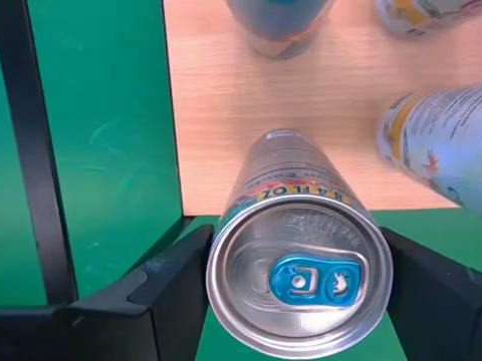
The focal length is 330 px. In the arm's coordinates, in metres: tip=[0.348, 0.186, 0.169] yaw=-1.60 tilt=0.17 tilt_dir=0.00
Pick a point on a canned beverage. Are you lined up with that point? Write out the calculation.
Canned beverage: pixel (299, 277)
Spot straight below the gripper: (294, 239)
Gap right in the image ≈ 0.000 m
Gap up in the image ≈ -0.003 m
Image right, in the arm's axes = (cos(yaw), sin(yaw)) = (cos(-1.60), sin(-1.60)) = (-0.029, -1.000)
Image up, in the arm's axes = (-sin(yaw), cos(yaw)) = (1.000, -0.029)
Move = gap right × image right + gap up × image up = 0.000 × (-0.029, -1.000) + (-0.003) × (1.000, -0.029) = (-0.003, 0.000) m
Goal = tip + move = (0.348, 0.186) + (-0.003, 0.000) = (0.345, 0.186) m
Length of the move = √((-0.003)² + 0.000²) = 0.003 m
Lined up (within 0.02 m)? 0.003 < 0.02, so yes
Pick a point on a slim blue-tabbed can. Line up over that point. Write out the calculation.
Slim blue-tabbed can: pixel (279, 23)
Spot straight below the gripper: (294, 239)
Gap right in the image ≈ -0.004 m
Gap up in the image ≈ 0.076 m
Image right, in the arm's axes = (cos(yaw), sin(yaw)) = (cos(-1.60), sin(-1.60)) = (-0.029, -1.000)
Image up, in the arm's axes = (-sin(yaw), cos(yaw)) = (1.000, -0.029)
Move = gap right × image right + gap up × image up = -0.004 × (-0.029, -1.000) + 0.076 × (1.000, -0.029) = (0.076, 0.002) m
Goal = tip + move = (0.348, 0.186) + (0.076, 0.002) = (0.424, 0.188) m
Length of the move = √(0.076² + 0.002²) = 0.076 m
Lined up already (within 0.02 m)? 0.076 ≥ 0.02, so no
